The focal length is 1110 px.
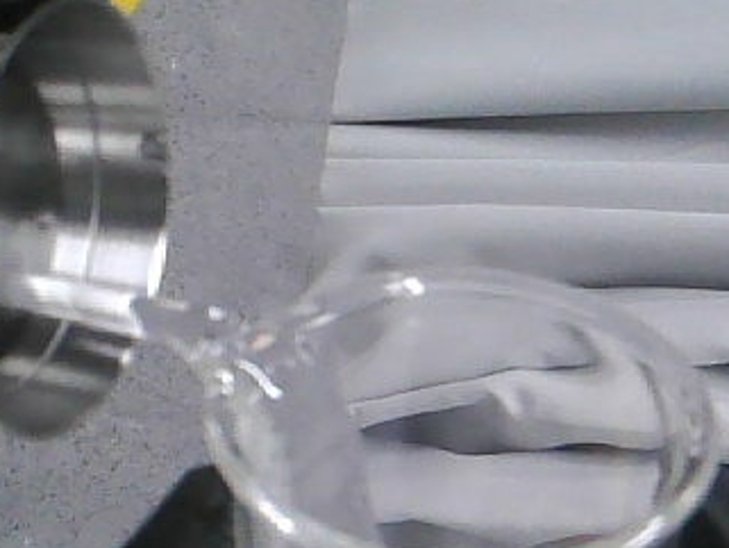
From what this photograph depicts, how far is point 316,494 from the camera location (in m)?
0.127

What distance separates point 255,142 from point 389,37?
152 millimetres

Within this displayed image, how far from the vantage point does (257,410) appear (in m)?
0.115

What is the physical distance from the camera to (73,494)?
0.451 metres

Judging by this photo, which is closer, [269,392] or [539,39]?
[269,392]

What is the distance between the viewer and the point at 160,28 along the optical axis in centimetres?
48.7

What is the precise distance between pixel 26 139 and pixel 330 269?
0.547 m

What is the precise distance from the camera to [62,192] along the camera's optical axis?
130mm

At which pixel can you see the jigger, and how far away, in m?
[46, 235], 0.128 m

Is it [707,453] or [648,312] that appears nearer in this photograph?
[707,453]

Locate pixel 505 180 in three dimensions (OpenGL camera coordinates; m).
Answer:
(0.082, 0.054, -0.643)

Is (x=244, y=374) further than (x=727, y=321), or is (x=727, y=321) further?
(x=727, y=321)

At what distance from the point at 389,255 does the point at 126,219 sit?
52.0cm

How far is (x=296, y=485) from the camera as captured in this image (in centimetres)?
12.3

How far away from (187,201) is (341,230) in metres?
0.161

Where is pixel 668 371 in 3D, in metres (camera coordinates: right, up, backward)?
(0.032, -0.010, -0.116)

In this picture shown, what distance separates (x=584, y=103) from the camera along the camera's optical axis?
655mm

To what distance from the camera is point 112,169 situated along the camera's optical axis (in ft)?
0.442

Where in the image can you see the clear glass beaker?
(459, 496)
